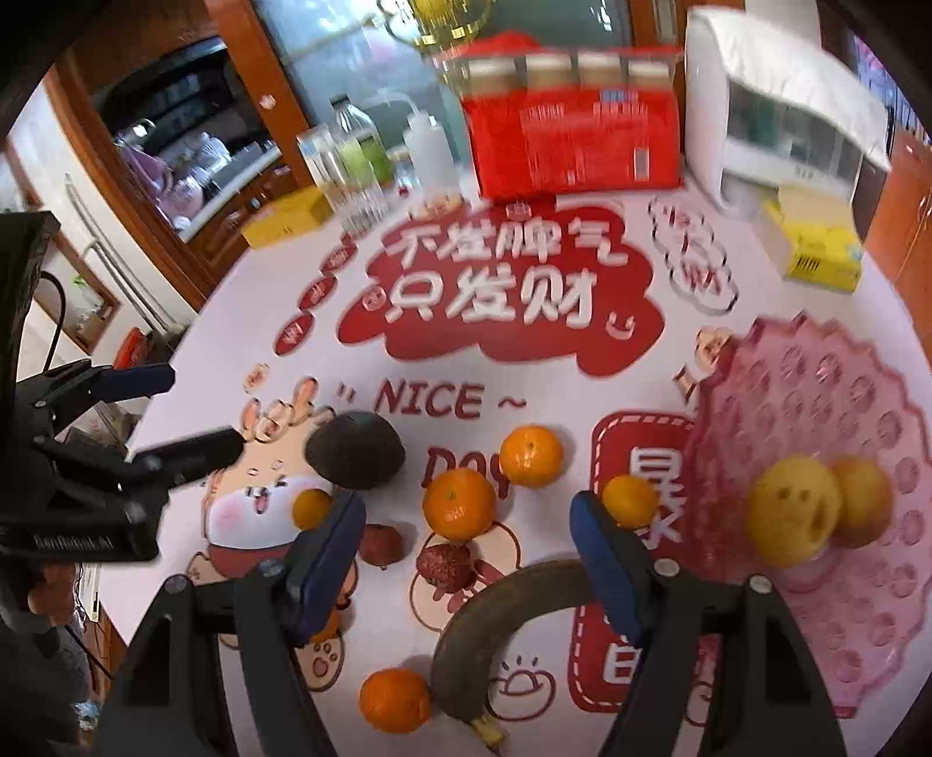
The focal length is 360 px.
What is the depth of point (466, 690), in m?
0.15
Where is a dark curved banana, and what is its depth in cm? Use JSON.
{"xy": [500, 628], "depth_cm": 16.6}
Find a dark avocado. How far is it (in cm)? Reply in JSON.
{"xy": [355, 450], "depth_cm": 22.4}
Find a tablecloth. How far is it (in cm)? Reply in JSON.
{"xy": [244, 325], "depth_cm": 41.9}
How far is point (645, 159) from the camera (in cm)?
33.7
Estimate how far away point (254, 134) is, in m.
1.26
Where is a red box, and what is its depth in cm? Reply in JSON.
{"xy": [574, 139], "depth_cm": 32.7}
